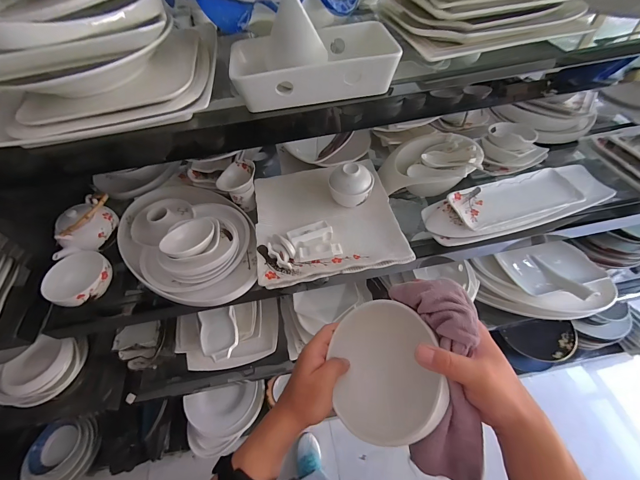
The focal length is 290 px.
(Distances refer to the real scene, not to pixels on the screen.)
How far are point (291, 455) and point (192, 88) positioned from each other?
143.9 cm

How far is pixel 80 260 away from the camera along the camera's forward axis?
0.673m

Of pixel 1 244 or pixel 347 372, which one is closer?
pixel 347 372

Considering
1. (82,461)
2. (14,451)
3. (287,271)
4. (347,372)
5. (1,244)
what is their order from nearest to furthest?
(347,372), (287,271), (1,244), (82,461), (14,451)

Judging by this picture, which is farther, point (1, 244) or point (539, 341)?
point (539, 341)

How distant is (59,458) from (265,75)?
1684mm

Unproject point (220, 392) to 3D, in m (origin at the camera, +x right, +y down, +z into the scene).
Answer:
(-0.408, 0.627, 1.185)

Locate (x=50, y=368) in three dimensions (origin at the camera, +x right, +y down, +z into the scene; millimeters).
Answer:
(-774, 369, 830)

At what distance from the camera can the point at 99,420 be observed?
117.2 centimetres

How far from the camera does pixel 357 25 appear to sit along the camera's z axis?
46.6 cm

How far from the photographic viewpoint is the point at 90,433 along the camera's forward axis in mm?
1158

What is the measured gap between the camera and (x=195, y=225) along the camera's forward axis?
64.4 cm

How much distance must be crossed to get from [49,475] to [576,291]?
1.939 meters

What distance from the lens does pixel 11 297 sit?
0.681 m

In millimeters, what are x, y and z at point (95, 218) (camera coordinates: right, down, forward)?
(-542, -53, 696)

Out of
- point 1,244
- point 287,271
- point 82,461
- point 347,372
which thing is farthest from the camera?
point 82,461

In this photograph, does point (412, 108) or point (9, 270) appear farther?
point (412, 108)

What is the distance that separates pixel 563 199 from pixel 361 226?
491 mm

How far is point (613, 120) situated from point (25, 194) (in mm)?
1777

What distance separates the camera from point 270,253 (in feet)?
2.049

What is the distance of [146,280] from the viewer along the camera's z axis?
643 mm

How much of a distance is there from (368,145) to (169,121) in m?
0.576

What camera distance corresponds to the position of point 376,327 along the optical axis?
389mm
